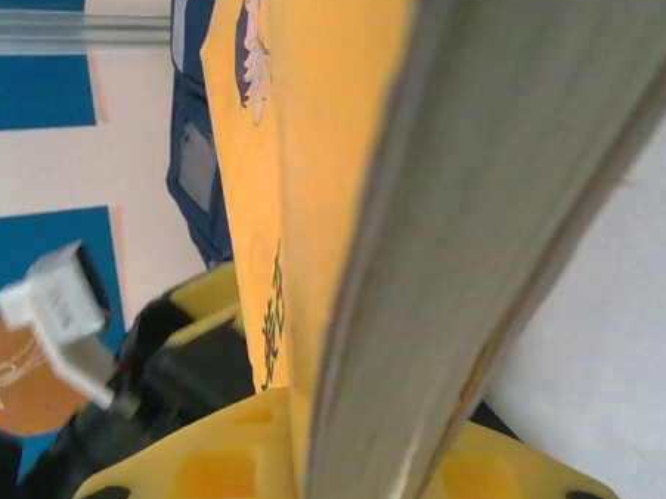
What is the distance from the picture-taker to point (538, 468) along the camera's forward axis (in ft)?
0.23

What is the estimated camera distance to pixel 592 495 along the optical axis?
0.06 m

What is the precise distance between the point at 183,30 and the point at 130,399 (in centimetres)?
36.6

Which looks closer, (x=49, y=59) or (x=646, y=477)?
(x=646, y=477)

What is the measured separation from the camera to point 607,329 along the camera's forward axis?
0.776ft

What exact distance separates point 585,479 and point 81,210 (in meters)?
0.77

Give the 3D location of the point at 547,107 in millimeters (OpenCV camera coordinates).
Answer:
(18, -12, 47)

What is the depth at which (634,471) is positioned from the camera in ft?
0.77

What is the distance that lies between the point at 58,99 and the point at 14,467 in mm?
578

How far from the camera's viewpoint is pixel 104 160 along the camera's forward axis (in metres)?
0.76

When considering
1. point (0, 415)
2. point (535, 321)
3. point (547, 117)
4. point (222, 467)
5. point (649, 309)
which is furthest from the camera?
point (0, 415)

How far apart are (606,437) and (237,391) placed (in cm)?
15.8

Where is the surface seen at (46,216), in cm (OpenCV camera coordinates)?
(-35.9, -4.2, 72.6)

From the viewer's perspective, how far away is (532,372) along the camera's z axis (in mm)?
281

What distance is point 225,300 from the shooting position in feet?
1.18

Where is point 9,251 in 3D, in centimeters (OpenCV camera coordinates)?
(-39.4, 0.3, 70.7)

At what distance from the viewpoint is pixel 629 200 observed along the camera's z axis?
21.7 cm

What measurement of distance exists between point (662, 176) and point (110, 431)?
0.27 metres

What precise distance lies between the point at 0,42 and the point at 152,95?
191mm

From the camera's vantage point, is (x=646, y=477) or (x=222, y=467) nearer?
(x=222, y=467)

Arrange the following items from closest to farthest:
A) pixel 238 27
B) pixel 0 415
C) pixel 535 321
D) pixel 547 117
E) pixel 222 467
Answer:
pixel 547 117 < pixel 222 467 < pixel 238 27 < pixel 535 321 < pixel 0 415

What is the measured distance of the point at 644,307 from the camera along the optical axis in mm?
219

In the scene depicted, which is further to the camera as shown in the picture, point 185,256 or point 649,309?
point 185,256
